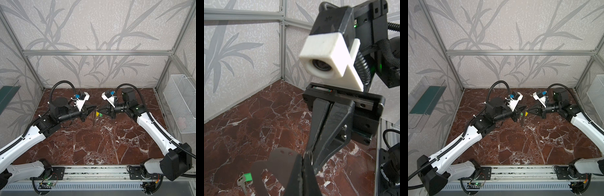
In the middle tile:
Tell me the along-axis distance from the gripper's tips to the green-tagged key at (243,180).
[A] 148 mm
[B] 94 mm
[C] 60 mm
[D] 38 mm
[A] 148 mm

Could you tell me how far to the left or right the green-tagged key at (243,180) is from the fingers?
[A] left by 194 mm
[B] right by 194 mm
[A] left by 194 mm

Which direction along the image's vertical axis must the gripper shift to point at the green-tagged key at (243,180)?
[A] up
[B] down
[B] down

